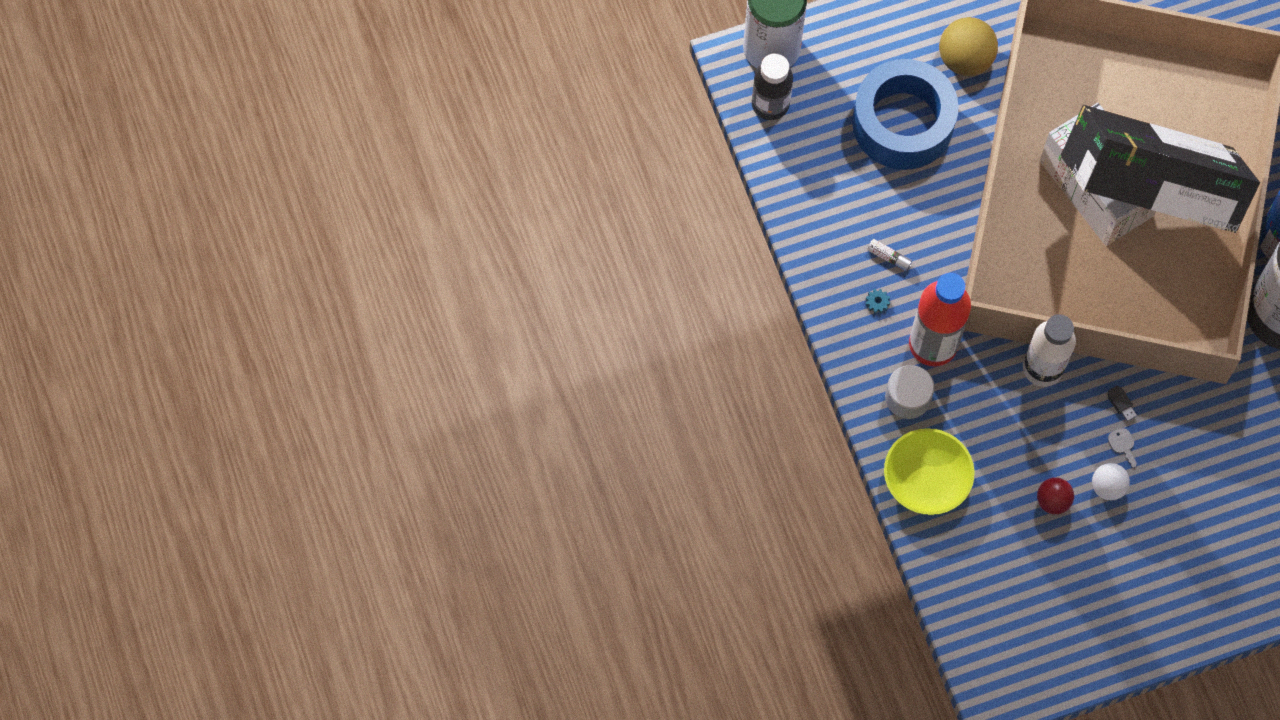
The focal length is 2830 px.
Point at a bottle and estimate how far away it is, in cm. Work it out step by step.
Position in the image: (940, 320)
Edges: (917, 311), (964, 327)
Size in the image = sqrt((964 - 917)**2 + (327 - 311)**2) = 50 px
Actual size ~ 5.3 cm
Distance from the camera = focal length * actual size / size in the image = 2830 * 5.3 / 50 = 300.0 cm
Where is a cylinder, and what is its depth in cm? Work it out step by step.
Position in the image: (909, 391)
Edges: (903, 417), (916, 366)
Size in the image = sqrt((916 - 903)**2 + (417 - 366)**2) = 53 px
Actual size ~ 5.8 cm
Distance from the camera = focal length * actual size / size in the image = 2830 * 5.8 / 53 = 309.7 cm
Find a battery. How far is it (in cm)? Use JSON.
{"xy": [889, 255], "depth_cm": 314.0}
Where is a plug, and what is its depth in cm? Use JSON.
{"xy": [1121, 402], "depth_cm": 308.6}
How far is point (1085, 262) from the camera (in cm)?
315.1
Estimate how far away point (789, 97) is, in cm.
318.1
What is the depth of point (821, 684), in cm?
376.0
